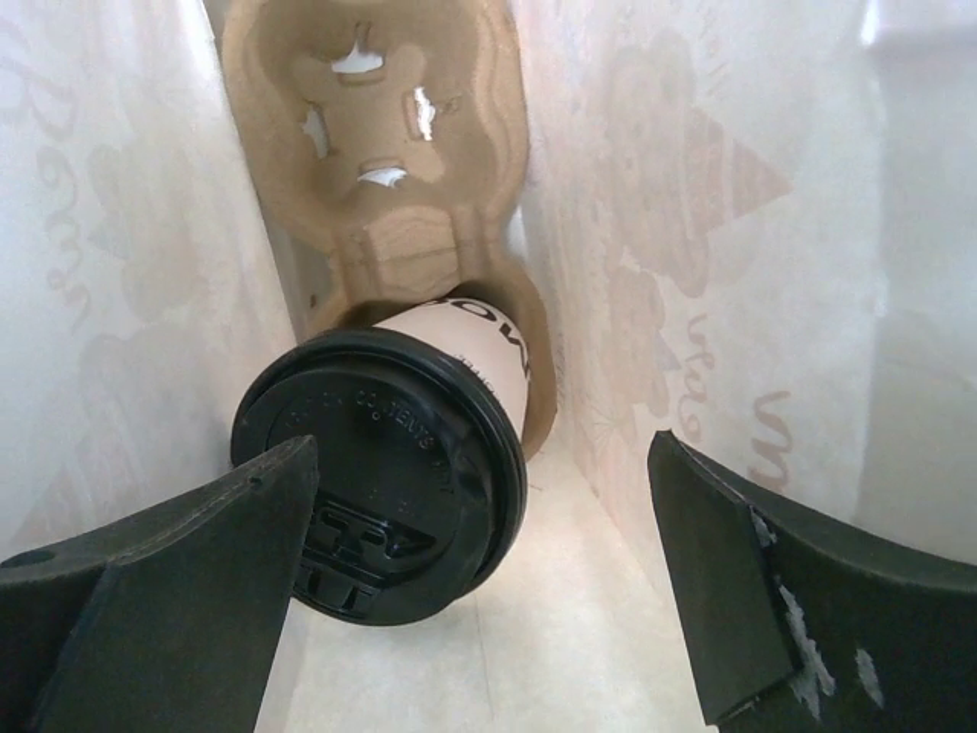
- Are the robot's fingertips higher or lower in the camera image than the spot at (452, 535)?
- Higher
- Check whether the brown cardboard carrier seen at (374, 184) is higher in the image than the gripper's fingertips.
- Yes
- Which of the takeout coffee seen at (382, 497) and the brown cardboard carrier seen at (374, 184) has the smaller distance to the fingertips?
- The takeout coffee
